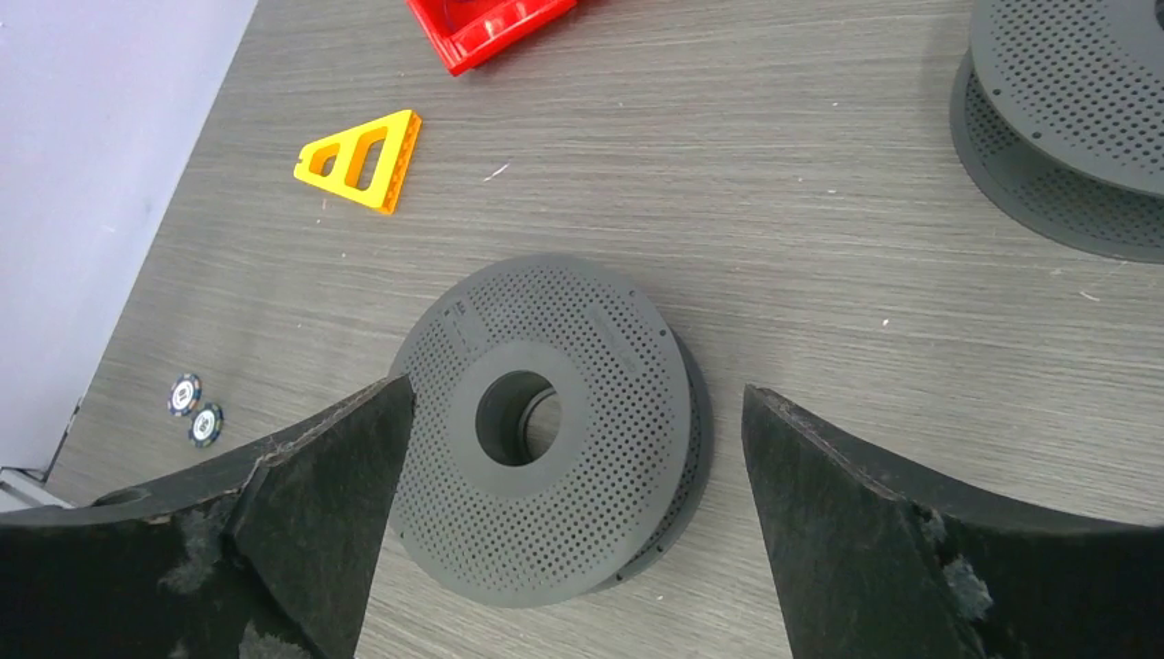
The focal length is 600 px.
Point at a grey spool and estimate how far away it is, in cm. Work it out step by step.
Position in the image: (527, 532)
Edges: (549, 603), (553, 256)
Size in the image = √((553 − 549)² + (603 − 256)²) = 347 px
Actual size ≈ 19.1 cm
Distance = focal length × actual size ÷ size in the image = 600 × 19.1 ÷ 347 = 33.0 cm
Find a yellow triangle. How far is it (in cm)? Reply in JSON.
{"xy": [394, 129], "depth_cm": 52.3}
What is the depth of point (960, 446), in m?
0.307
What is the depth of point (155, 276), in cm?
62.6
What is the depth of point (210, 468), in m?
0.091
